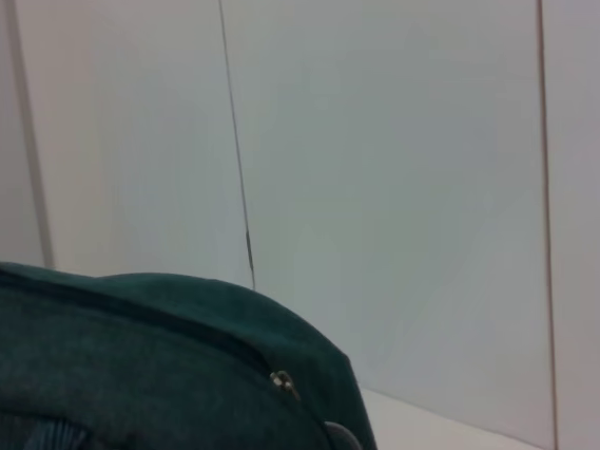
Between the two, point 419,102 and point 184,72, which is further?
point 184,72

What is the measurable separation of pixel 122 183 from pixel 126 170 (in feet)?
0.082

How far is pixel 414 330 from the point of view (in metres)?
0.538

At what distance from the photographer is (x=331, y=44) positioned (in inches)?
21.44

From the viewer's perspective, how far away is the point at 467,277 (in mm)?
484

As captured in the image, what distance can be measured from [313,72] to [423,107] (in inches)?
4.90

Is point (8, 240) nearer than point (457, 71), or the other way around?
point (457, 71)

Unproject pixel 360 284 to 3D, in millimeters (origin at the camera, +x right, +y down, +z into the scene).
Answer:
(55, 54, 577)

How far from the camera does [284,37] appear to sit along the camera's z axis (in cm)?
58.9

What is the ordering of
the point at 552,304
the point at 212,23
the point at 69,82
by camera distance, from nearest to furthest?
1. the point at 552,304
2. the point at 212,23
3. the point at 69,82

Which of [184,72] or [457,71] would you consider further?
[184,72]

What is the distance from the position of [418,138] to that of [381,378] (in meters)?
0.226

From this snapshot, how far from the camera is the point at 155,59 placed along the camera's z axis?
30.53 inches

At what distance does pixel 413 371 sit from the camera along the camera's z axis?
0.550 meters

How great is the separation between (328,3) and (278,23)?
2.69 inches

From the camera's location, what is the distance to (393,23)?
0.490 m

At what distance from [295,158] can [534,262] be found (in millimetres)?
253

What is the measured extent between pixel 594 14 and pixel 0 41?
1.066 meters

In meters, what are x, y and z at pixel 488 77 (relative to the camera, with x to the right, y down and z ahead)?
(0.128, -0.100, 0.439)

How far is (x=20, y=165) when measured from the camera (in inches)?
46.98

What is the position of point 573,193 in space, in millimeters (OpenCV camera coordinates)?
(174, -20, 410)

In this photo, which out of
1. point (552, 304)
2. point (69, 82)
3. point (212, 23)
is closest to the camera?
point (552, 304)

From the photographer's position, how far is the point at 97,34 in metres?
0.880
